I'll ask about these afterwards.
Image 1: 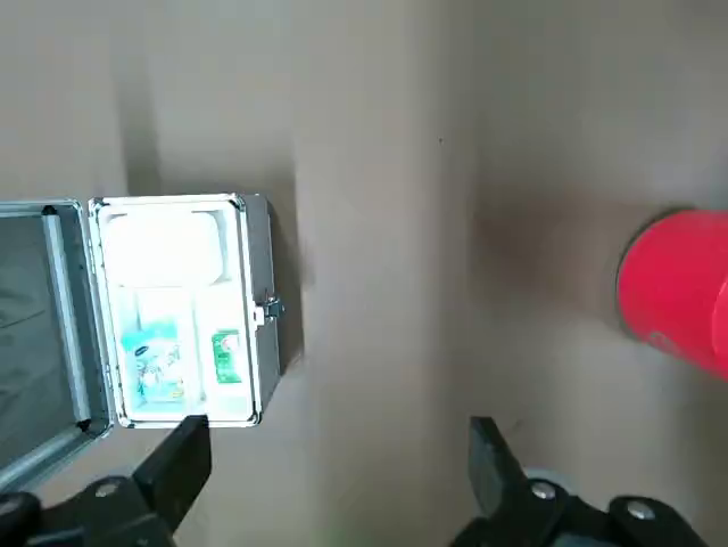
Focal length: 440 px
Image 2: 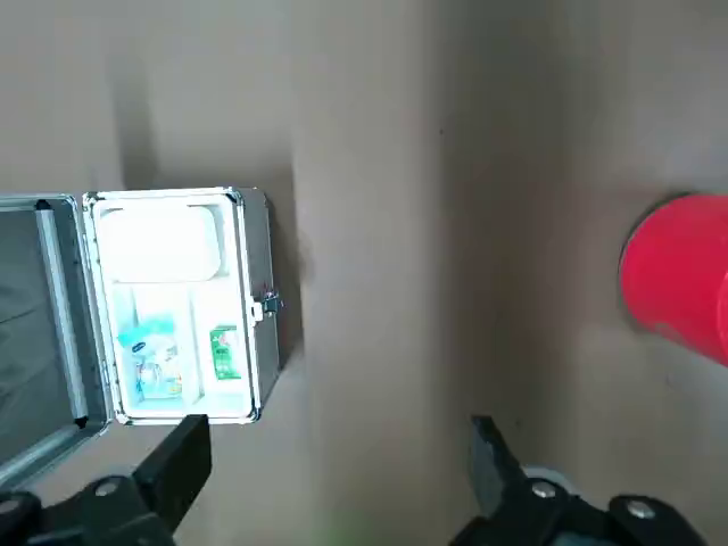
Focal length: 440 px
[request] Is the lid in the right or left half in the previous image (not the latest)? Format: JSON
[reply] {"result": "left"}
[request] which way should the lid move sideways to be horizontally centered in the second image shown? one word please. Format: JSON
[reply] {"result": "right"}
